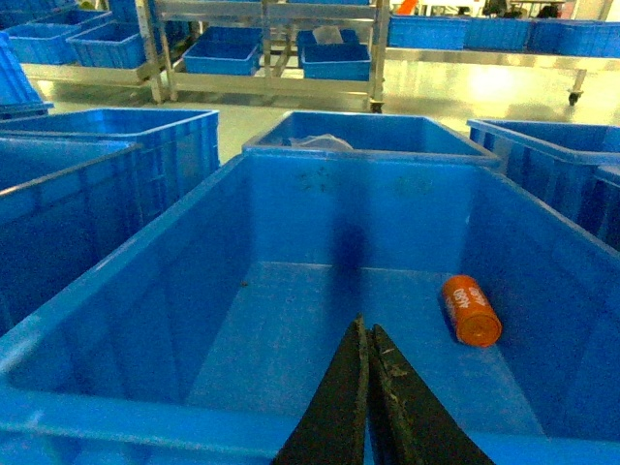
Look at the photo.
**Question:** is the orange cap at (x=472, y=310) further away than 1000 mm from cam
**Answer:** No

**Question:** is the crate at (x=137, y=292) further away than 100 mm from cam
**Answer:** Yes

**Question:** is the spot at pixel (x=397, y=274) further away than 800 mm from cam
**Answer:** No

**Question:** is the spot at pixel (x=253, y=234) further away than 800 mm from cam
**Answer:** No

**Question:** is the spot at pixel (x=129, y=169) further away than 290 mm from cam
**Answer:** Yes

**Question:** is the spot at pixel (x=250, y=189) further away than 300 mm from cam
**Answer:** Yes

